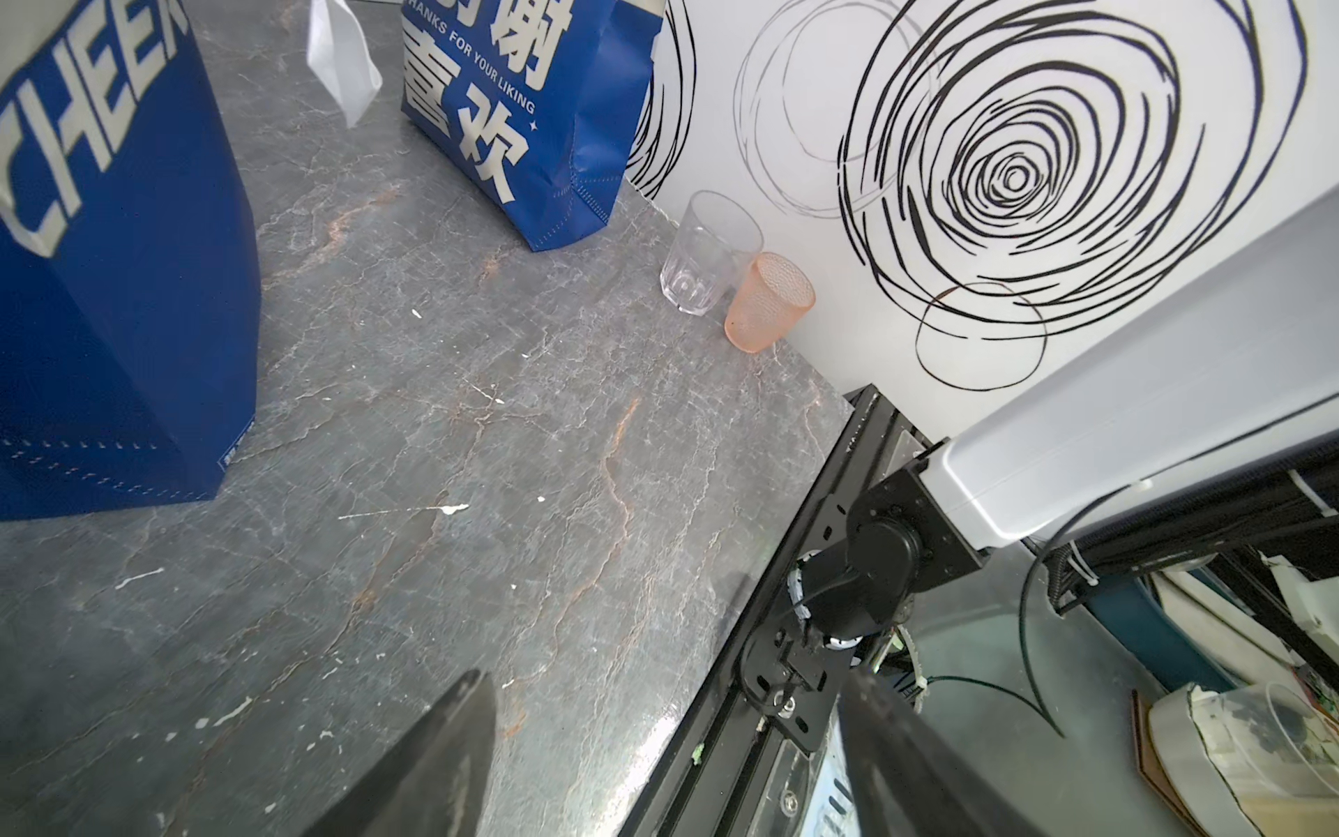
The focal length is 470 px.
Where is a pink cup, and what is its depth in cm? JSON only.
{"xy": [769, 302], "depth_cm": 45.4}
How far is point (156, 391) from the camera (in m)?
0.178
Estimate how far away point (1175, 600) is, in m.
0.518
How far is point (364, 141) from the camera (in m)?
0.420
